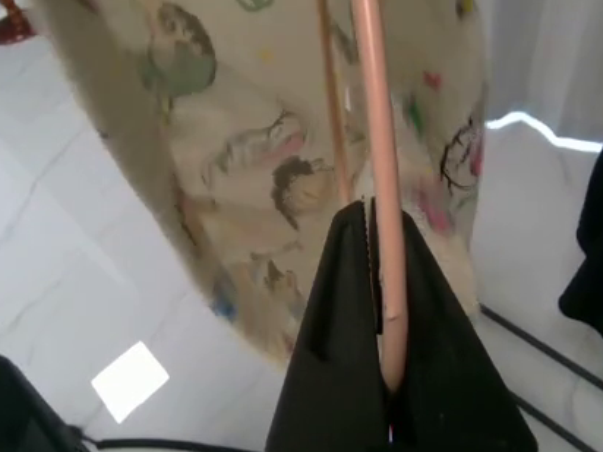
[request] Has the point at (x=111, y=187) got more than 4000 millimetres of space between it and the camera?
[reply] No.
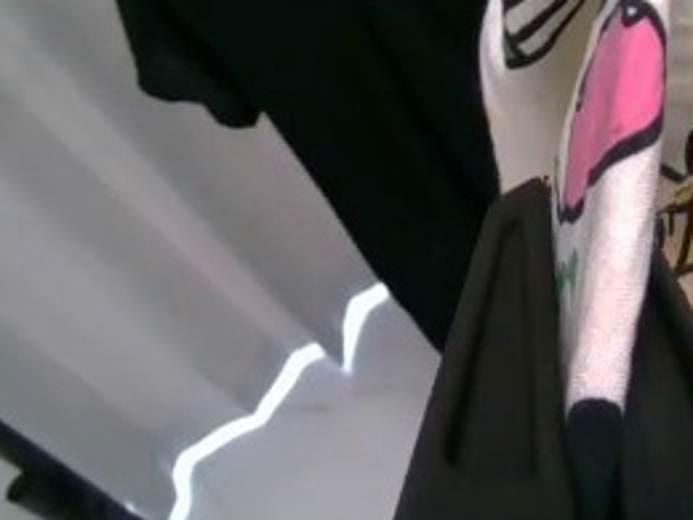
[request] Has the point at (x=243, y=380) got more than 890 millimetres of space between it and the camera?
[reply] Yes.
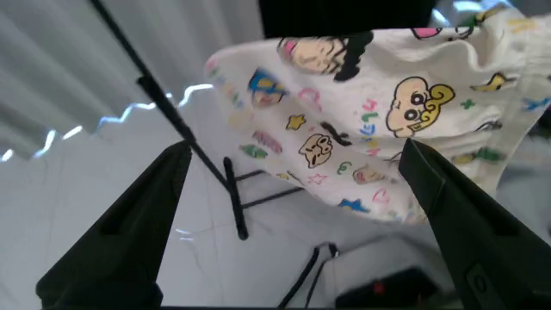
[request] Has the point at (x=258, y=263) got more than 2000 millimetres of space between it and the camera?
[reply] No.
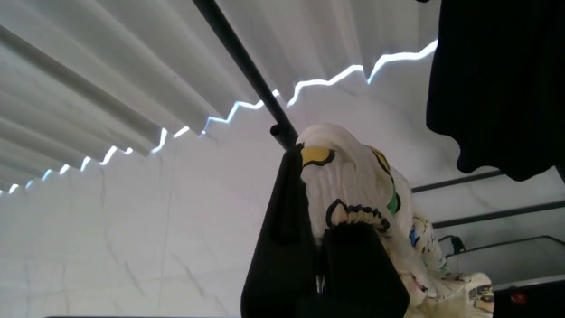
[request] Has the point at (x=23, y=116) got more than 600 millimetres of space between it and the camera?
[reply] Yes.
